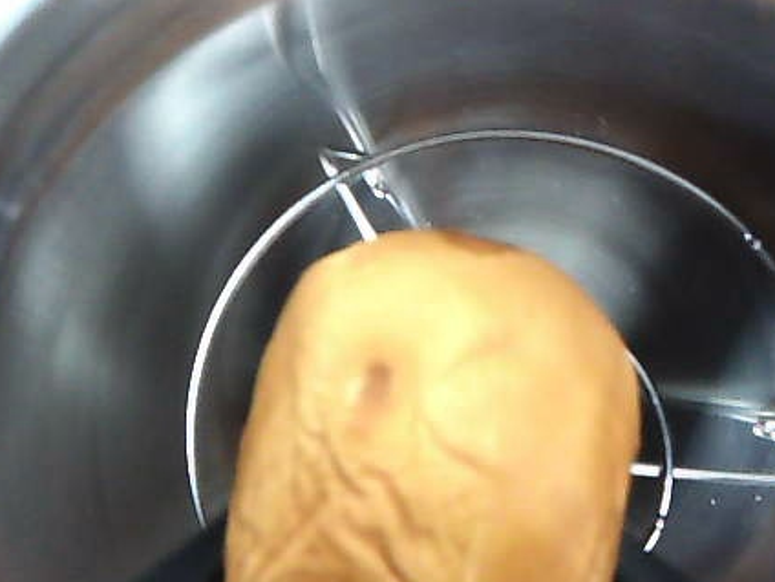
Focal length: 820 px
Input: tool tip to the potato, in tool frame
Output: To bring the fingertips to the potato, the gripper must move 1 mm right, 28 mm up and 36 mm back.
